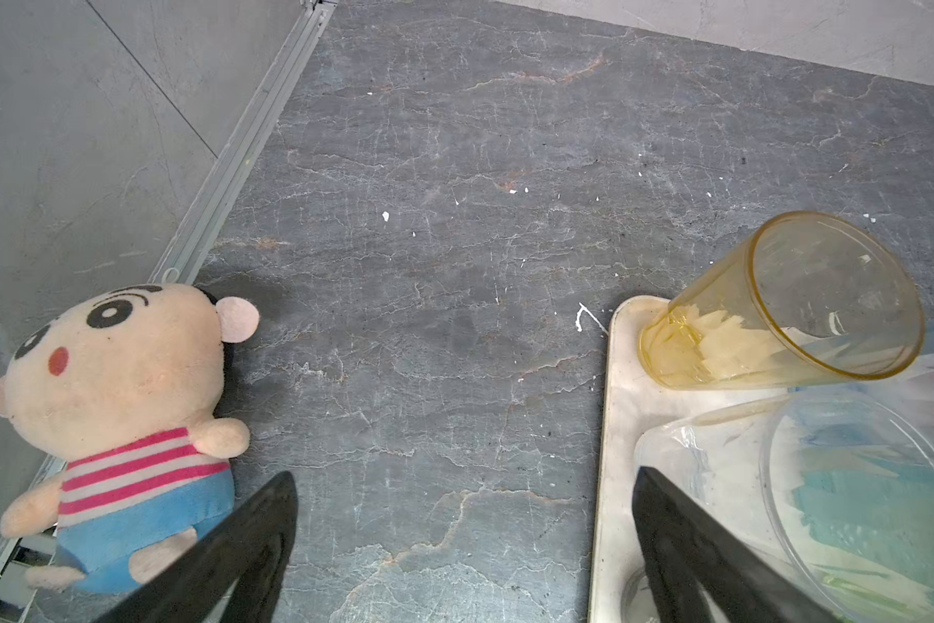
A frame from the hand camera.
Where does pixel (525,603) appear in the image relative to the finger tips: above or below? Pixel (525,603) appears below the finger tips in the image.
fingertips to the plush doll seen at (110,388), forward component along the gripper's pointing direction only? Still 0.092 metres.
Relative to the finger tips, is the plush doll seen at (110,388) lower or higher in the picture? In the picture, the plush doll seen at (110,388) appears higher than the finger tips.
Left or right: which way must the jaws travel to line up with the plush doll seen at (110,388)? I'm going with left.
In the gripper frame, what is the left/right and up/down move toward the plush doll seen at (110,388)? Go 0.202 metres to the left and 0.043 metres down.
